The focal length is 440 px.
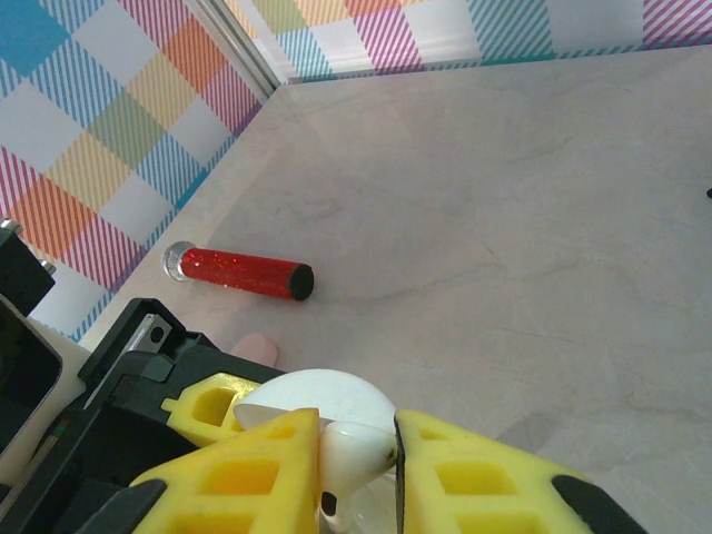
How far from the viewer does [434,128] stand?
0.510 meters

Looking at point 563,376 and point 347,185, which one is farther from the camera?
point 347,185

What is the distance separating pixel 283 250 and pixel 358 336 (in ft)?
0.558

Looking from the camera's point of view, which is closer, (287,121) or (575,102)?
(575,102)

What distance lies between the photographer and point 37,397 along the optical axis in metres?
0.106

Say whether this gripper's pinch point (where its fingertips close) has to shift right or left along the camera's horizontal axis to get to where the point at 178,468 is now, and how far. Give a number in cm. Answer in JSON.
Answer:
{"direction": "left", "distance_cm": 2.8}

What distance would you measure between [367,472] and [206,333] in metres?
0.450

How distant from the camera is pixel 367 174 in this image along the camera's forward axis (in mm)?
523

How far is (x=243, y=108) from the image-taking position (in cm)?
81.3

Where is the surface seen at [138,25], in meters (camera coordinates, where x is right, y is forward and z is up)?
(-0.322, 0.656, 0.369)

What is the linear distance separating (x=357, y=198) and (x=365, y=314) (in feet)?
0.518

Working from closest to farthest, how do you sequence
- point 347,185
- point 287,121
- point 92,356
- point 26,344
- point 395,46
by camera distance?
point 26,344 < point 92,356 < point 347,185 < point 395,46 < point 287,121

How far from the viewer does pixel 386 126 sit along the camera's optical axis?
55.9 cm

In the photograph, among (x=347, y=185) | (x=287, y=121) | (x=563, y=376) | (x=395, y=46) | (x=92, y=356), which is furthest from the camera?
(x=287, y=121)

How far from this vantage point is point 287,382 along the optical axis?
0.108 m

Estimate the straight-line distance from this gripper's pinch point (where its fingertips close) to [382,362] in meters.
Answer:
0.282

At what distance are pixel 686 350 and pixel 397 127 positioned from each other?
38.8 cm

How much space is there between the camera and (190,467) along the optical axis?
67mm

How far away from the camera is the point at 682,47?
425 millimetres

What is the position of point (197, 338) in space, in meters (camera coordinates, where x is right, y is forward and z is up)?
(-0.059, 0.167, -0.027)

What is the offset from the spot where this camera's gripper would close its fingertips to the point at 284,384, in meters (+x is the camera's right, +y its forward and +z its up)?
(-0.018, 0.014, 0.007)

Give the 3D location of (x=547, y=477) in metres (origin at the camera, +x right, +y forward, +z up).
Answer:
(0.028, 0.062, -0.030)

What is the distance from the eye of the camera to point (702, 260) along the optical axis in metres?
0.294

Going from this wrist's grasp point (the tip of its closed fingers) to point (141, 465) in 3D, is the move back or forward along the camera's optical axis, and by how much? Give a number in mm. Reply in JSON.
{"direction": "forward", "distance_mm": 45}

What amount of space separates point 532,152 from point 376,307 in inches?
8.32

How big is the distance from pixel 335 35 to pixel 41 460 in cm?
66.6

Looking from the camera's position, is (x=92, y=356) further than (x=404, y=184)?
No
